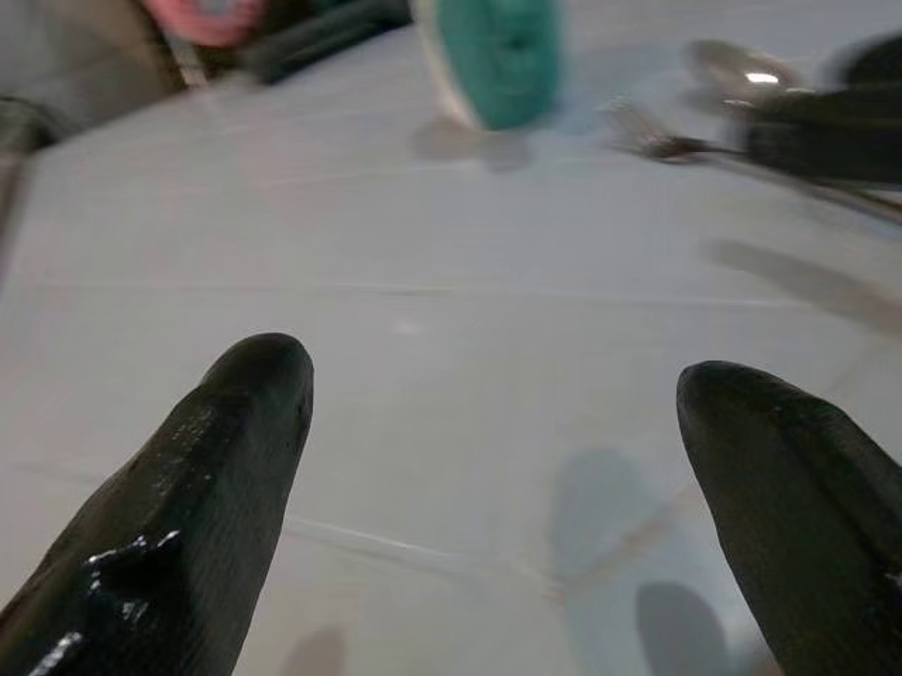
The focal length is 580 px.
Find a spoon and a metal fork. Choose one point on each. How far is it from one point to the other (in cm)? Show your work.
Spoon: pixel (743, 76), depth ≈ 27.5 cm
Metal fork: pixel (656, 141), depth ≈ 26.8 cm
Offset across the image ≈ 5.6 cm
Depth offset = 27.5 - 26.8 = 0.7 cm
Distance = √(offset across the image² + depth offset²) = √(5.6² + 0.7²) = 5.6 cm
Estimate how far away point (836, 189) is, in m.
0.218
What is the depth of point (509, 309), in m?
0.217
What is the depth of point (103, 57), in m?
0.913
